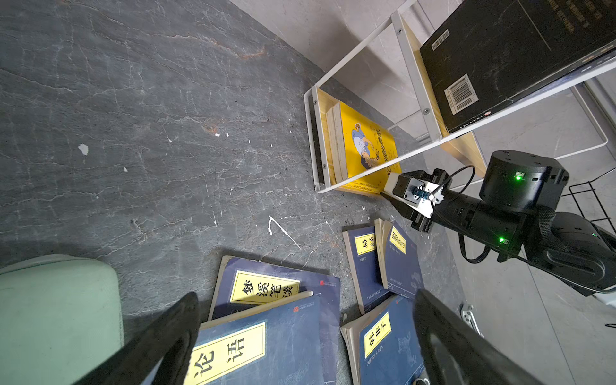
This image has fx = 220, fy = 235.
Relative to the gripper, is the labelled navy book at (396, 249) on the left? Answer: No.
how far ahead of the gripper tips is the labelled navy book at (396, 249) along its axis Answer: Roughly 28.5 centimetres.
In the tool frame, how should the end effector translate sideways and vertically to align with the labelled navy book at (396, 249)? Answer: Right: 19.3 centimetres, then down: 23.5 centimetres.
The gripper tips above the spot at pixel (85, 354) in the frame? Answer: Yes.
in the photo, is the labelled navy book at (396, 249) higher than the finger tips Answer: Yes.
